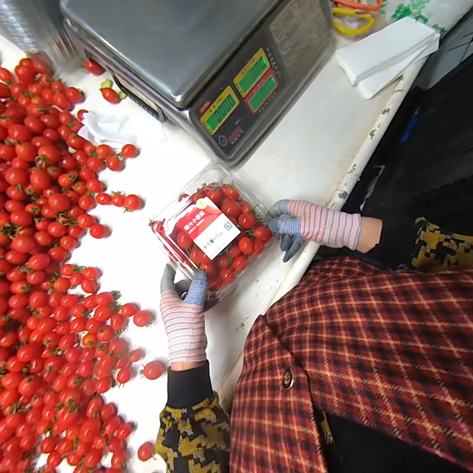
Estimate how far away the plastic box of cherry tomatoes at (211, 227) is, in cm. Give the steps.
Endpoints: (175, 268), (250, 197)
Physical size ≈ 16.4 cm
Apparent size = √((250 − 175)² + (268 − 197)²) = 103 px
Focal length ≈ 230 px
Distance from the camera = focal length × physical size / apparent size = 230 × 16.4 / 103 = 36.6 cm
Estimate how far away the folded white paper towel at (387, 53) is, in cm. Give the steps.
Endpoints: (351, 84), (429, 27)
Physical size ≈ 19.0 cm
Apparent size = √((429 − 351)² + (84 − 27)²) = 97 px
Distance from the camera = focal length × physical size / apparent size = 230 × 19.0 / 97 = 45.1 cm
